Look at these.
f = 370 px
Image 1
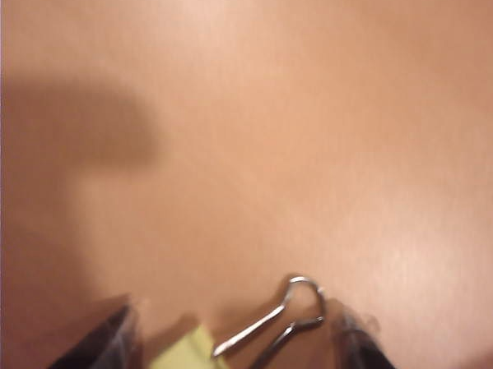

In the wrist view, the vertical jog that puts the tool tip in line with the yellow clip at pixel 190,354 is 1.0 cm down.
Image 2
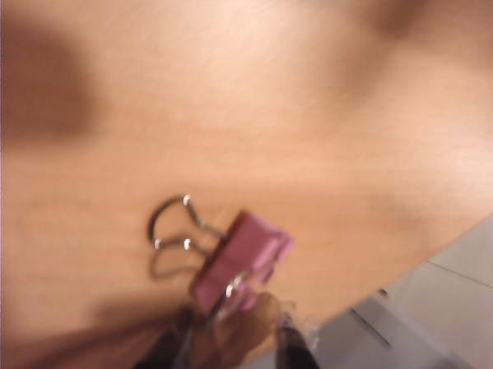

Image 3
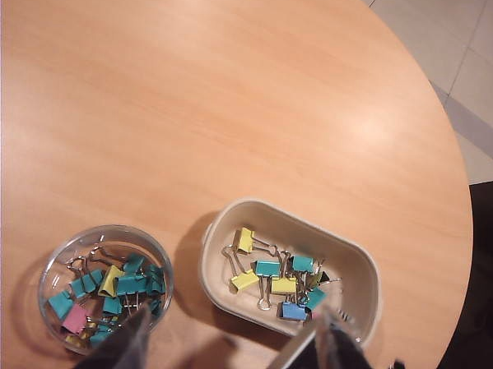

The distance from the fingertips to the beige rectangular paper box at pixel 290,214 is 29.4 cm.
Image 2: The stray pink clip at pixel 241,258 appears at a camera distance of 10.0 cm.
